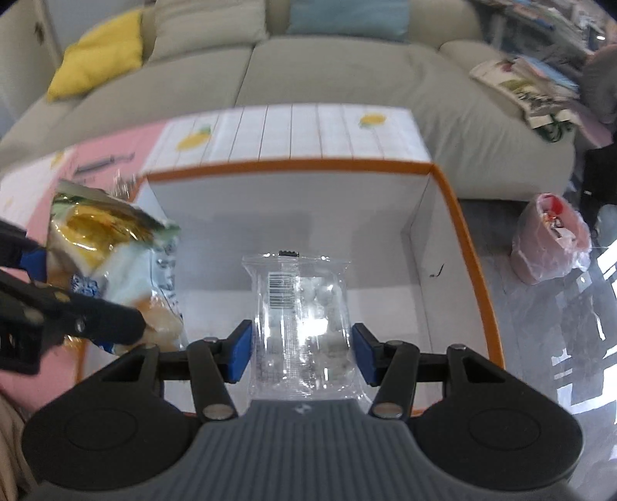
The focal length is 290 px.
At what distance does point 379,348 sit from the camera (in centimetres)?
9.9

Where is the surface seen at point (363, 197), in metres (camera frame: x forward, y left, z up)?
(0.288, -0.060, 0.064)

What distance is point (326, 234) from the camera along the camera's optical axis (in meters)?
0.341

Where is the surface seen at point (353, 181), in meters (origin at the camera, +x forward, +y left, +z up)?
(0.271, -0.046, 0.076)

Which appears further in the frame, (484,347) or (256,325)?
(484,347)

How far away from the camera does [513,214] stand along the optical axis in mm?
832

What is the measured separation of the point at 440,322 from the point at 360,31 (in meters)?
1.021

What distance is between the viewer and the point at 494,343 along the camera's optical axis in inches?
6.34

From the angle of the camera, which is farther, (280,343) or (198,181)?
(198,181)

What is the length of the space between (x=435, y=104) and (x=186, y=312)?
26.22 inches

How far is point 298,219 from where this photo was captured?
319 mm

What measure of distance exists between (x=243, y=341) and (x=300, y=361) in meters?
0.029

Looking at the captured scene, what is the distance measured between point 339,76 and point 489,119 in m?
0.397

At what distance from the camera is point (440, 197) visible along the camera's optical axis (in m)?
0.244

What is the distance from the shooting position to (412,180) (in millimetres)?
265

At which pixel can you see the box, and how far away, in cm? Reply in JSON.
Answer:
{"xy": [292, 165], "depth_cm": 25.4}

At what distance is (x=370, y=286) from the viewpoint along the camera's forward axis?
308 mm

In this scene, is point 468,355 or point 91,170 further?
point 91,170
